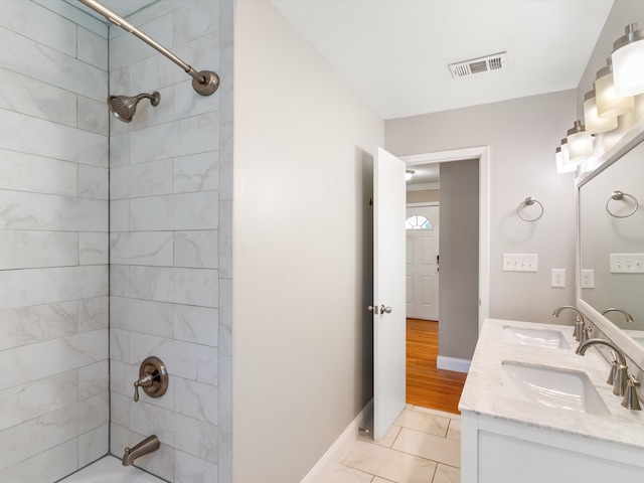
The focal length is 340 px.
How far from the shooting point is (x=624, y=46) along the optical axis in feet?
3.49

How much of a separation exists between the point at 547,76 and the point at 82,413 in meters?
3.17

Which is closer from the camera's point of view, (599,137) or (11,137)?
(11,137)

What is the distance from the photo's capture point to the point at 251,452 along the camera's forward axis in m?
1.36

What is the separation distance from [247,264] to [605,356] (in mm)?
1633

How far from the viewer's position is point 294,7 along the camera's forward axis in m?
1.52

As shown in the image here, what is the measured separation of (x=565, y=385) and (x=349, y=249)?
130cm

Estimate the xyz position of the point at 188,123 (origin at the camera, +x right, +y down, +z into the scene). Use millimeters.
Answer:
(-548, -486, 1382)

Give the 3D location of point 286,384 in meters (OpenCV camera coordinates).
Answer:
(-0.17, 0.68, 1.59)

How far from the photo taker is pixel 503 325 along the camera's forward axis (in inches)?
86.4

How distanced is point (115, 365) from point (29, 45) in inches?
55.3

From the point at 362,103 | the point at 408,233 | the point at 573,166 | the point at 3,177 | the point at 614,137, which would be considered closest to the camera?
the point at 3,177

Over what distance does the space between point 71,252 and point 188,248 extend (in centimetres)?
56

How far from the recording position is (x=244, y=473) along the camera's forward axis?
132cm

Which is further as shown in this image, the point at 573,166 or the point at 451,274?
the point at 451,274

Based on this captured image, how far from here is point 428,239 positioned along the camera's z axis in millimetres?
5852

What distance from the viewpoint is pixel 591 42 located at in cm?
178

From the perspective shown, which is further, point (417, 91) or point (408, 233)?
point (408, 233)

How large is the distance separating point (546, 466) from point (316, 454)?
3.93 feet

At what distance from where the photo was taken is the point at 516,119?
8.06 ft

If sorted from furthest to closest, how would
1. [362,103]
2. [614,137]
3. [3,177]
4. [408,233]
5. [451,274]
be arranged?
1. [408,233]
2. [451,274]
3. [362,103]
4. [614,137]
5. [3,177]

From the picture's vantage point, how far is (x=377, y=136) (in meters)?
2.79

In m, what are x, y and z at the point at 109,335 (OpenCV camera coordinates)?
(-1.02, 0.45, 1.62)
